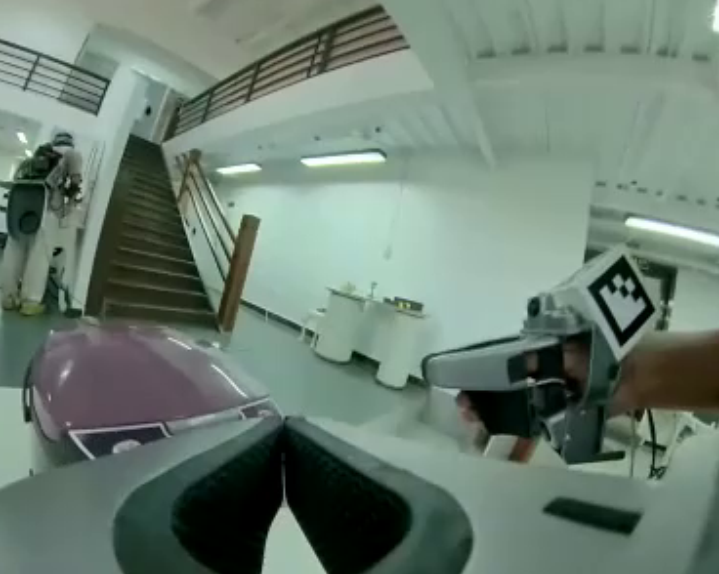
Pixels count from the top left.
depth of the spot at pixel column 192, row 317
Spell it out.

Two hundred sixty-eight centimetres.

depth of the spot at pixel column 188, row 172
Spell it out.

Three hundred eighty-nine centimetres.

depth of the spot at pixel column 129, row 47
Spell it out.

Four hundred six centimetres.

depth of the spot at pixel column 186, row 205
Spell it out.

Three hundred eighty-five centimetres.

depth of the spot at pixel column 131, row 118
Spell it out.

One hundred sixty-five centimetres.

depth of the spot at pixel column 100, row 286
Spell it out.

One hundred seventy-four centimetres.

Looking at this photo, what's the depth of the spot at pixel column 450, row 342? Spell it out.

Three hundred centimetres.

